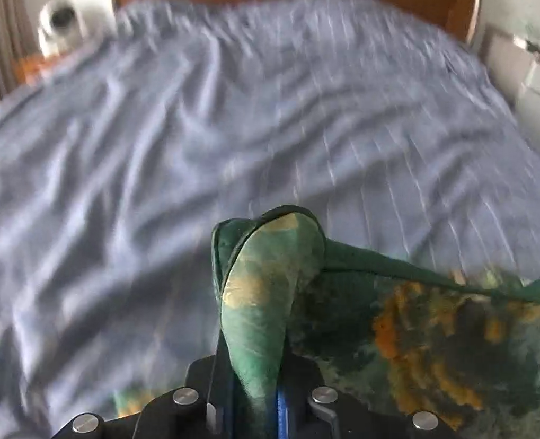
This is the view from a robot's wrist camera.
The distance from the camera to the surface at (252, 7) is 48.9 in.
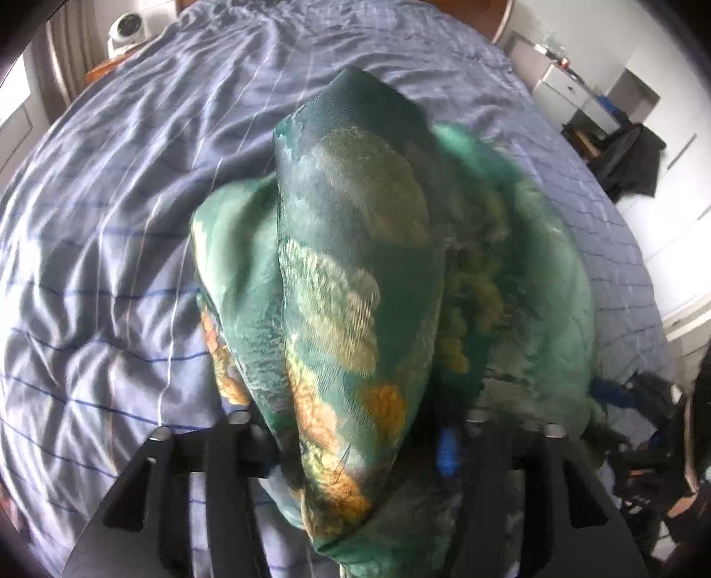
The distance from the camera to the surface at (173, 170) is 8.3 in.
